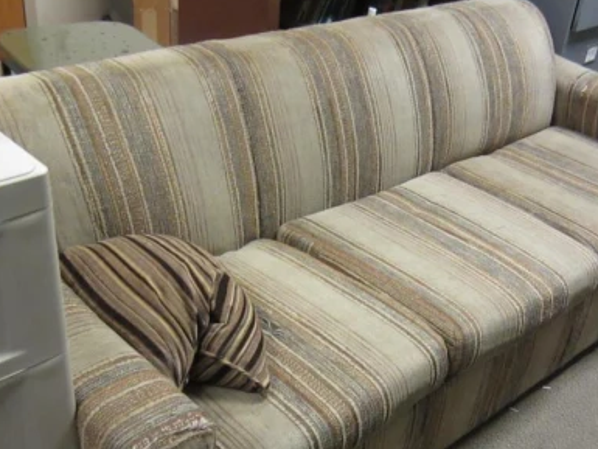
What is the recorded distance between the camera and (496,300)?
1568 mm

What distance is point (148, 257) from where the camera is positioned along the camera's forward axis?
4.34ft

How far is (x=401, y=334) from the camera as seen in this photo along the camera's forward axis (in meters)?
1.44

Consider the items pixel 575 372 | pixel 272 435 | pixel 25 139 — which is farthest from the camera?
pixel 575 372

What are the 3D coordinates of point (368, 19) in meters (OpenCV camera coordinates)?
(0.19, -0.53, 2.04)

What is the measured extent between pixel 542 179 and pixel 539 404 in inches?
24.7

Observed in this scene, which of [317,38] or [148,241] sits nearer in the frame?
[148,241]

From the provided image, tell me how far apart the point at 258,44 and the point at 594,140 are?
1.21 m

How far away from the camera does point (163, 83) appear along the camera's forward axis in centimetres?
159

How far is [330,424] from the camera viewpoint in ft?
4.06

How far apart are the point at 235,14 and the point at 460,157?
0.75m

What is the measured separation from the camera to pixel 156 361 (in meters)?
1.17

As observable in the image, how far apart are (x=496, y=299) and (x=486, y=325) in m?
0.09

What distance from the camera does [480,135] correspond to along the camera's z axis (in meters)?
2.24

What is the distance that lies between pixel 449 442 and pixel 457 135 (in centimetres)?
89

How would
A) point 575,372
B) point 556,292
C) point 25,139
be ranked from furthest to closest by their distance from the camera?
1. point 575,372
2. point 556,292
3. point 25,139

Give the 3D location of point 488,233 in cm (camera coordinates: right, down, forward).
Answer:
(46, 2, 181)

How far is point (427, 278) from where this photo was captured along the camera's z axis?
1.61 metres

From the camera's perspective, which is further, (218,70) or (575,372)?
(575,372)

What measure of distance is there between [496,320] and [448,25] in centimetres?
97

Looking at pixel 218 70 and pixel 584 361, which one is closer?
pixel 218 70

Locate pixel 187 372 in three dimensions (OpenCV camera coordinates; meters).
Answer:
(-0.17, 0.23, 1.21)

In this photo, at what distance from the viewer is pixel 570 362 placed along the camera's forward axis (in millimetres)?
2093
